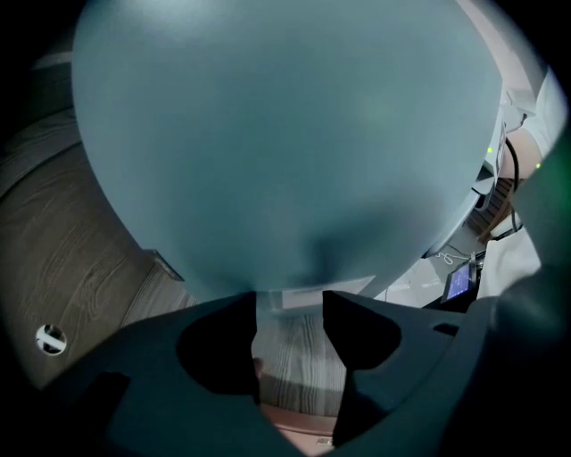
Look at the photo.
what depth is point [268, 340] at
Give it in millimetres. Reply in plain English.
The depth of point [268, 340] is 158 millimeters.

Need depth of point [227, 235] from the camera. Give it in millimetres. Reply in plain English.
The distance between the lens and point [227, 235] is 56 millimeters.

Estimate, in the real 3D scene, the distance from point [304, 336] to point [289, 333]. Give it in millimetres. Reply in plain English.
Point [289, 333] lies at a distance from point [304, 336] of about 23 millimeters.

